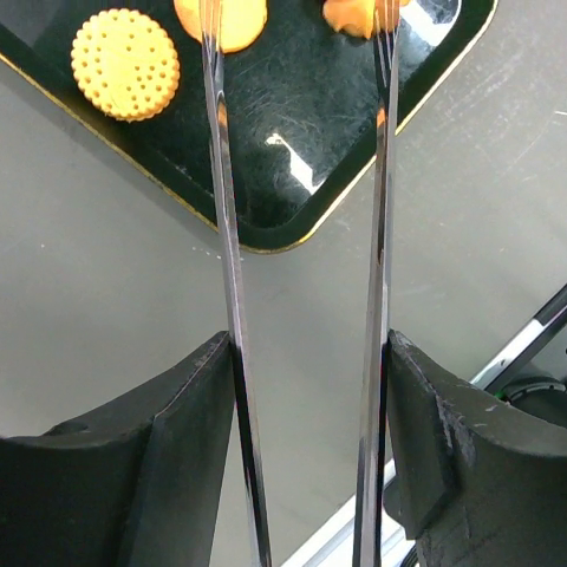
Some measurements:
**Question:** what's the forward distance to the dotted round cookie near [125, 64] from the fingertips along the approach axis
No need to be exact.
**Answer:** Approx. 13 centimetres.

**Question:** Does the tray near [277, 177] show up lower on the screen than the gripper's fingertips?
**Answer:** No.

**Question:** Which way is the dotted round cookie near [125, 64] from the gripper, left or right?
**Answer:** Left.

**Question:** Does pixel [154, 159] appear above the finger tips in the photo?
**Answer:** Yes.

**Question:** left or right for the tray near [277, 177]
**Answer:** Left.

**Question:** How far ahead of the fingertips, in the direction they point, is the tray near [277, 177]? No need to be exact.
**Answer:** Approx. 12 centimetres.

